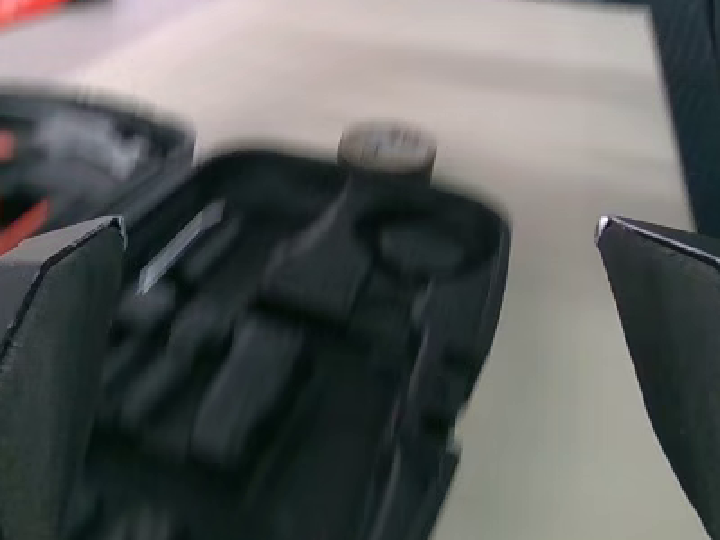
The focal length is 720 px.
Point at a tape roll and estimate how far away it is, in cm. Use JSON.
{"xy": [380, 148], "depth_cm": 38.3}
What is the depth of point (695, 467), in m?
0.077
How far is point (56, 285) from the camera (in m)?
0.078
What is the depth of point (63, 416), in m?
0.077
